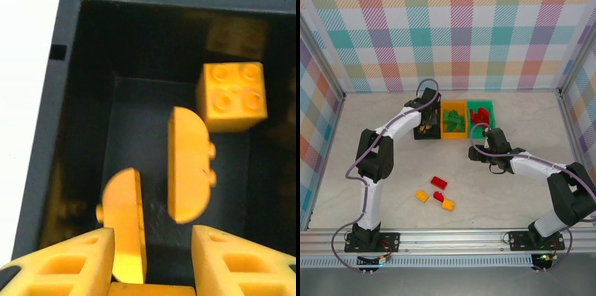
The square yellow brick at column 232, row 96 is at a depth of 13.0 cm.
In this image, the depth of the black bin at column 43, row 154 is roughly 9.6 cm.
In this image, the depth of the surface at column 272, row 105 is roughly 13.3 cm.
For the surface at column 154, row 143 versus the surface at column 191, row 259, the deeper object is the surface at column 154, row 143.
